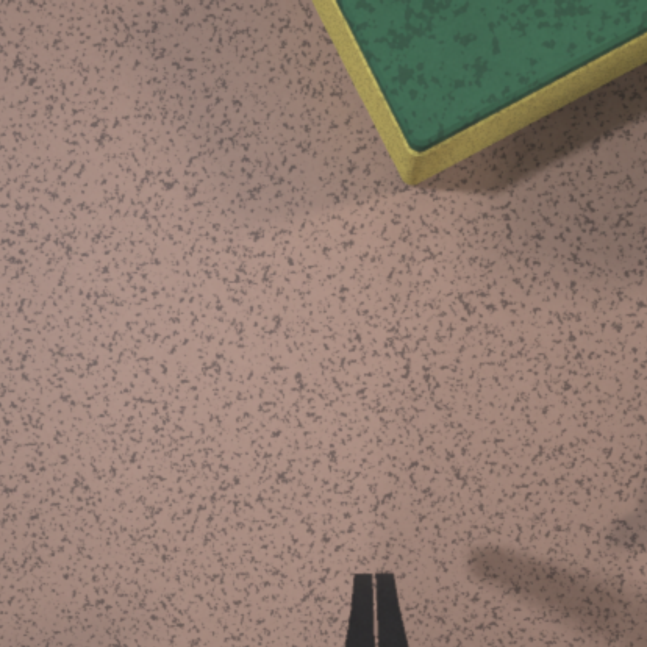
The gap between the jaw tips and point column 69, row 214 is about 13.9 cm.
